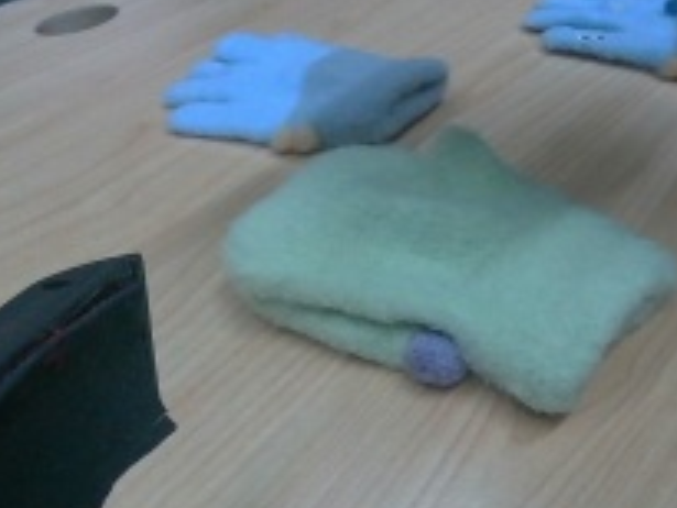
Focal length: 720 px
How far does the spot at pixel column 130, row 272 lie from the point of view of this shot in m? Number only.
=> 0.089
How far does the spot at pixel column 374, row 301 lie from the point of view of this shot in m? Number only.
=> 0.180
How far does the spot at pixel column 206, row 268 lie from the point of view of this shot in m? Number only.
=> 0.234
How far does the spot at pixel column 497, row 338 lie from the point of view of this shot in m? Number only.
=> 0.164
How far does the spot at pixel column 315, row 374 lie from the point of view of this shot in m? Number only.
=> 0.189
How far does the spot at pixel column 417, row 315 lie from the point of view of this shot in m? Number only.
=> 0.175
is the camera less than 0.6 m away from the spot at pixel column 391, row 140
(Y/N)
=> Y
